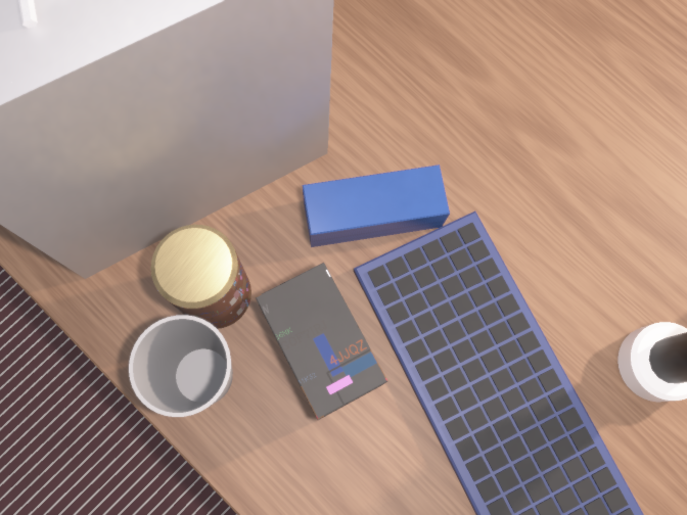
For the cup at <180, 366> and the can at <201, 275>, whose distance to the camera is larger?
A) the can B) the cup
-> B) the cup
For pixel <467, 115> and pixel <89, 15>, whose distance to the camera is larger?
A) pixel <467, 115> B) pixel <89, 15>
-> A) pixel <467, 115>
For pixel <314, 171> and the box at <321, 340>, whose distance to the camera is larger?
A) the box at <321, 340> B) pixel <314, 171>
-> B) pixel <314, 171>
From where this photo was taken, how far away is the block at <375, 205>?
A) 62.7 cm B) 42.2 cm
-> A) 62.7 cm
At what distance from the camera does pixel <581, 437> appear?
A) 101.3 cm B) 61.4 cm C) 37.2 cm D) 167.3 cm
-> B) 61.4 cm
